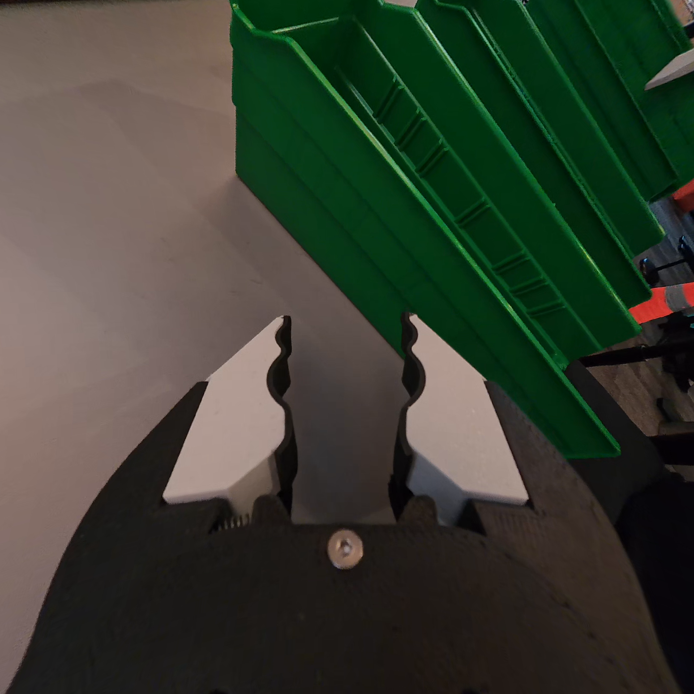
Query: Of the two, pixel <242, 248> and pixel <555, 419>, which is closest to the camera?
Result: pixel <555, 419>
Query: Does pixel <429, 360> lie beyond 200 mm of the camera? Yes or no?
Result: no
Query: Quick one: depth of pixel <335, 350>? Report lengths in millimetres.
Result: approx. 206 mm
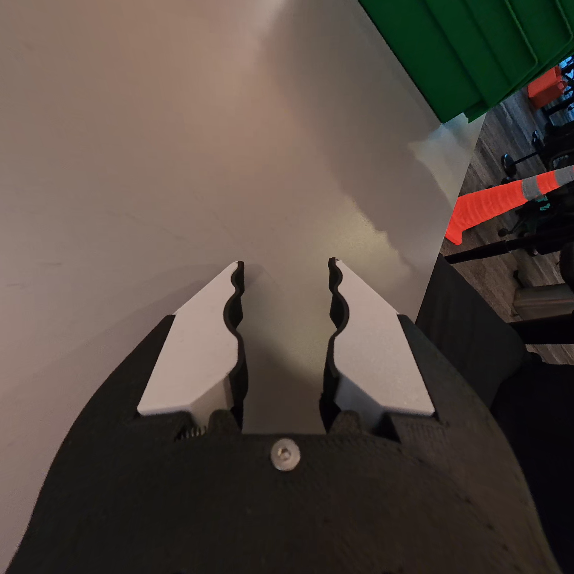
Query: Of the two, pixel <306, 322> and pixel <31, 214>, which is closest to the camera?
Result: pixel <31, 214>
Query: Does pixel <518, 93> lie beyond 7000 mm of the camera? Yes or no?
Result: no
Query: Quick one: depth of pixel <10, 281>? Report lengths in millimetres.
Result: approx. 115 mm
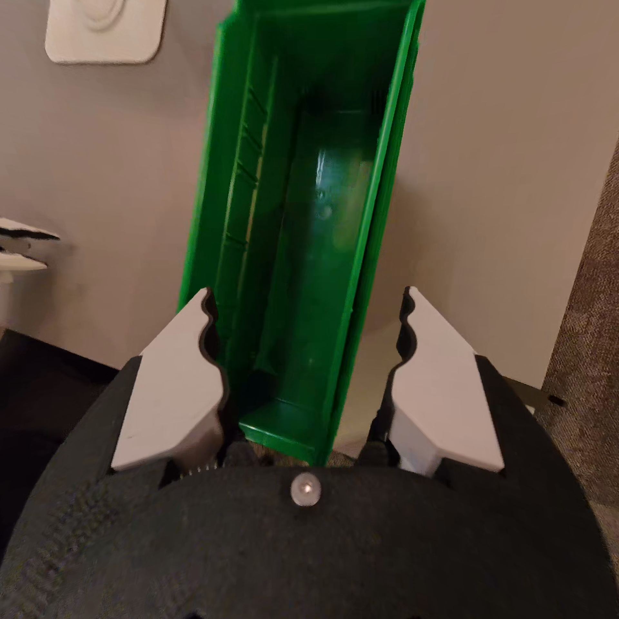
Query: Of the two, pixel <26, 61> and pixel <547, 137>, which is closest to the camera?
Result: pixel <547, 137>
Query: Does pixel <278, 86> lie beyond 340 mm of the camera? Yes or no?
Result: no
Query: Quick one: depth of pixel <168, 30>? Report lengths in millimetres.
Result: approx. 361 mm
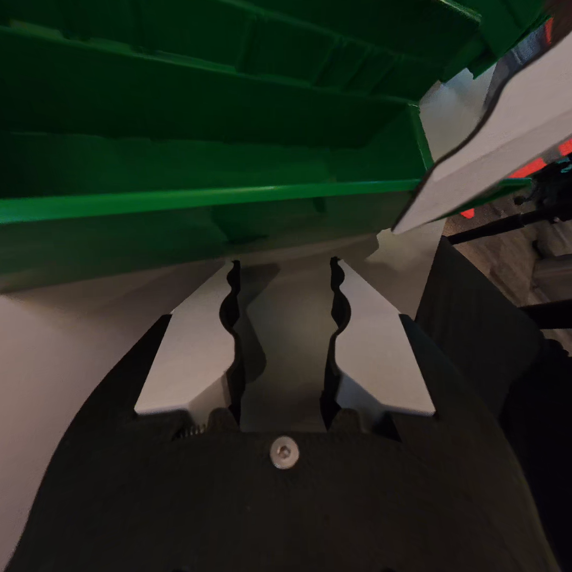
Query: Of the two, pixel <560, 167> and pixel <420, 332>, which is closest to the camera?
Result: pixel <420, 332>
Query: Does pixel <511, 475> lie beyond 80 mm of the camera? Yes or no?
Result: no
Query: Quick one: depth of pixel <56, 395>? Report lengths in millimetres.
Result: approx. 115 mm
